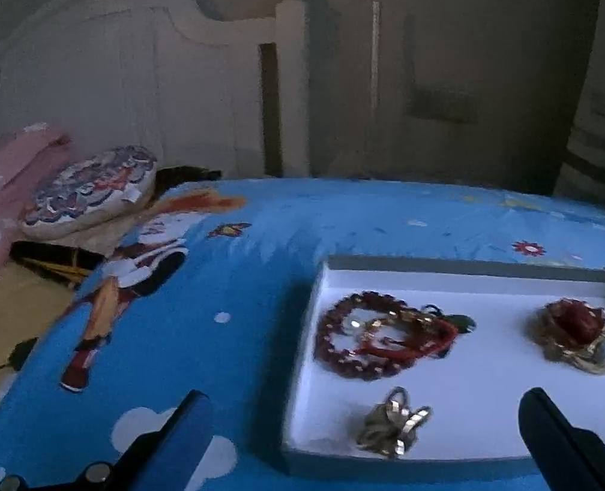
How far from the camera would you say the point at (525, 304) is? Looks like 26.7 centimeters.
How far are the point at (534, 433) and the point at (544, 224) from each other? Straight line: 41.2 centimeters.
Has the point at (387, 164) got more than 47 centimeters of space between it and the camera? Yes.
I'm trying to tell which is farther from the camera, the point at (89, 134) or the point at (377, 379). It's the point at (89, 134).
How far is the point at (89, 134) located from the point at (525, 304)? 127.6 centimeters
